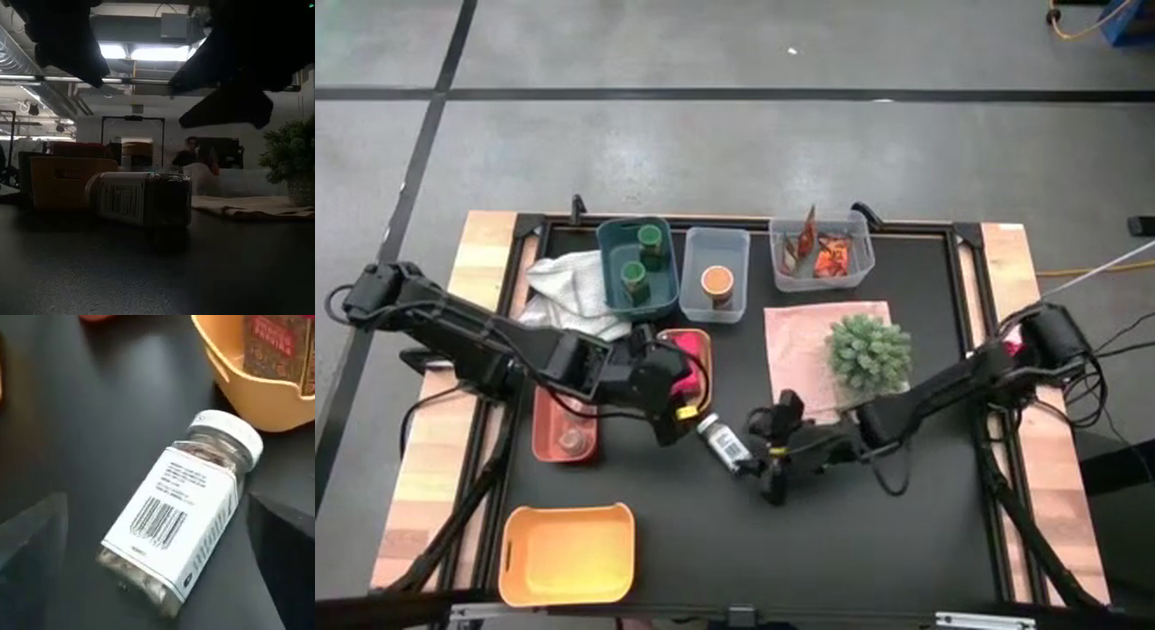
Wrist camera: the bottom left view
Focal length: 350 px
How far should the jaws open to grab the white labelled bottle seen at 183,510 (inches)?
1.9
Compute the real length of the white labelled bottle seen at 183,510. (in inches)
4.1
The white labelled bottle seen at 183,510 is how far from the camera (inches)?
6.8
